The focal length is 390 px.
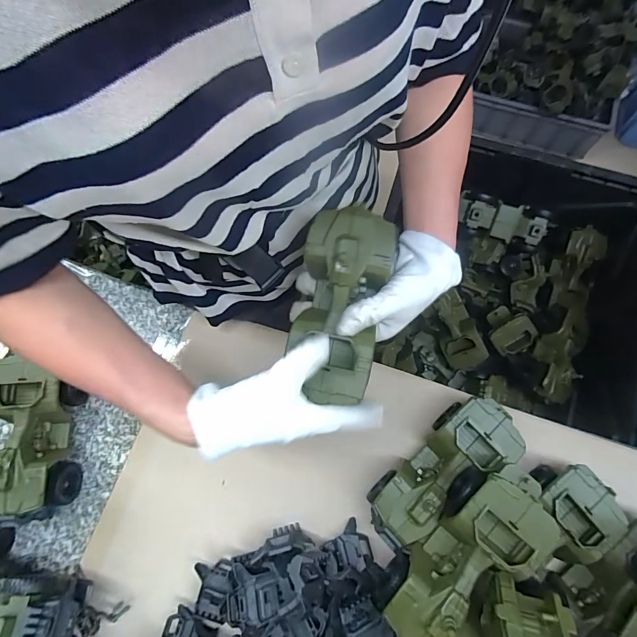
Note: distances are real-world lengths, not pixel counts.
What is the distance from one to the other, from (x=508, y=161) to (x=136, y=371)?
26.98 inches

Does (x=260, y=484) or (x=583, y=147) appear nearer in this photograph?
(x=260, y=484)

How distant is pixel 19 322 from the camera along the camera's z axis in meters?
0.30

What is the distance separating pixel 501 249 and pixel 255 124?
0.65 metres

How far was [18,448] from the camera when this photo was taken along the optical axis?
444 millimetres

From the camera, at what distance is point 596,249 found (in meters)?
0.68

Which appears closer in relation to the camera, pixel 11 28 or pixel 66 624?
pixel 11 28

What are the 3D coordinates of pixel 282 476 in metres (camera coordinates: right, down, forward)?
(-0.043, 0.196, 0.487)

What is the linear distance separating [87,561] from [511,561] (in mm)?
468

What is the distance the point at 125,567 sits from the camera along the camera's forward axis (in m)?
0.47

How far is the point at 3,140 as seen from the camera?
18.4cm

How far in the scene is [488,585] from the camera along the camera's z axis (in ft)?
1.24

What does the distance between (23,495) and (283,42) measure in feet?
1.65

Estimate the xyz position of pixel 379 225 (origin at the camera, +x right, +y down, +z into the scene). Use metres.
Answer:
(0.055, -0.083, 0.339)

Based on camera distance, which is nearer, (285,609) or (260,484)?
(285,609)

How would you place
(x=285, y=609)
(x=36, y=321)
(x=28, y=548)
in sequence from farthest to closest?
(x=28, y=548)
(x=285, y=609)
(x=36, y=321)

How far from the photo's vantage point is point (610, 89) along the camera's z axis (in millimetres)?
1128

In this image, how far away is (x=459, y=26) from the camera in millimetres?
305

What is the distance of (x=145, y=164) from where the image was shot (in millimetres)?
202

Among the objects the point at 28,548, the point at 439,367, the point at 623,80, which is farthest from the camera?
the point at 623,80

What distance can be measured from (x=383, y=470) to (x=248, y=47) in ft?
1.48

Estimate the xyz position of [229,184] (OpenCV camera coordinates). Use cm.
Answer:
(-5.7, -8.8, 25.3)

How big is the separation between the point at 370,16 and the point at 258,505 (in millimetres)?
487
